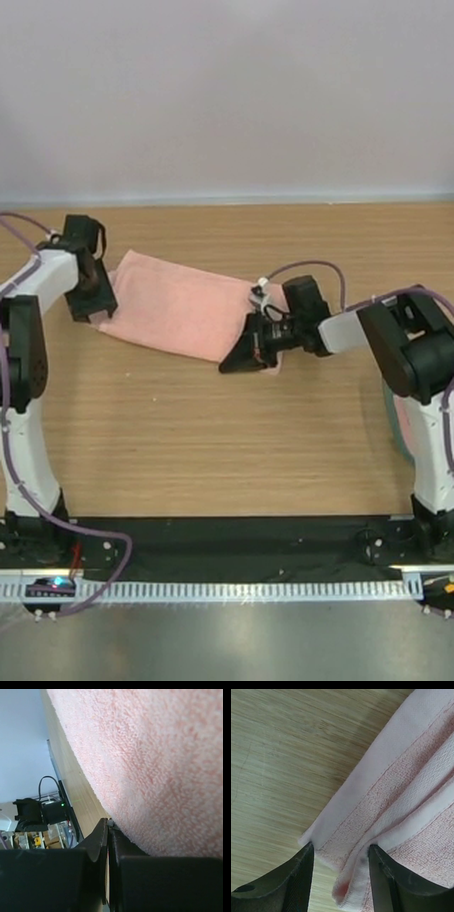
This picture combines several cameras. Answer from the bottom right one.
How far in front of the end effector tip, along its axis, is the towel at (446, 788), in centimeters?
Approximately 2.2cm.
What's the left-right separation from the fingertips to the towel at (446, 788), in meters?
Roughly 0.066m right.
